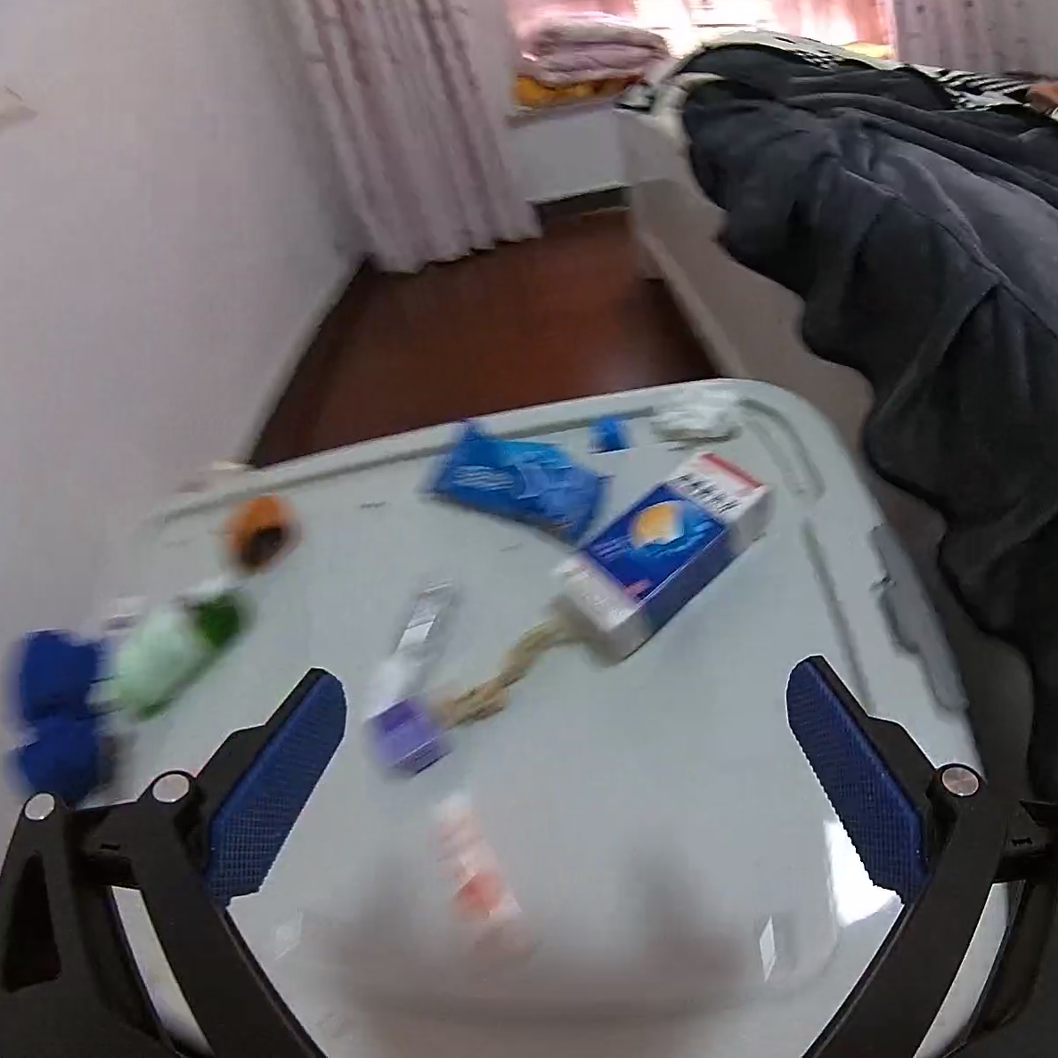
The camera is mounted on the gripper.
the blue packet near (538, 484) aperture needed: 4.9 centimeters
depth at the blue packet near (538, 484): 32.9 centimeters
